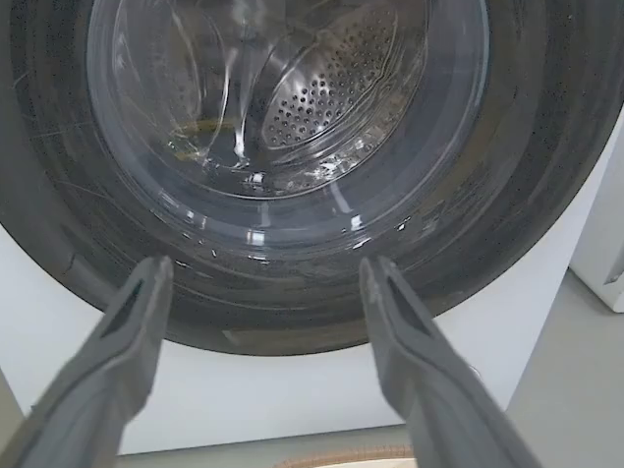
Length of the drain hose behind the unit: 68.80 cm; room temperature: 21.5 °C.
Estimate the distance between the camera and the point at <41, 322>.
The distance between the camera and the point at <41, 322> comes out to 454 millimetres.
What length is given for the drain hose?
68.80 cm
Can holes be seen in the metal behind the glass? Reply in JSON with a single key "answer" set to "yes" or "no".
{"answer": "yes"}
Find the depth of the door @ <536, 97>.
The camera is separated from the door @ <536, 97> by 376 millimetres.
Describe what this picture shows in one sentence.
Two grey gripper fingers point toward the round, dark-rimmed glass door of a white front-loading washing machine, with a perforated metal drum visible inside.
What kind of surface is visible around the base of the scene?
A plain grey floor
